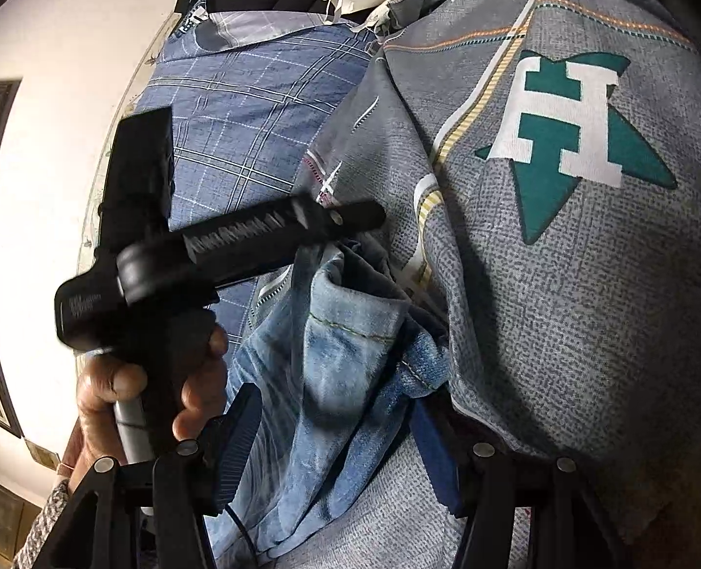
The real-world distance between the surface at (x=530, y=418) and the surface at (x=295, y=128) is approximately 47.6 centimeters.
Seen from the camera, the surface at (x=331, y=331) lies at a depth of 10.8 centimeters.
When the surface at (x=310, y=202) and the surface at (x=530, y=418) are compared by camera distance, the farther is the surface at (x=310, y=202).
From the lens, the surface at (x=140, y=235) is about 9.7 centimeters away.
The surface at (x=195, y=166) is at a depth of 44.2 centimeters.
As the crow flies, the surface at (x=140, y=235) to the surface at (x=310, y=202) is 7.0 centimeters.
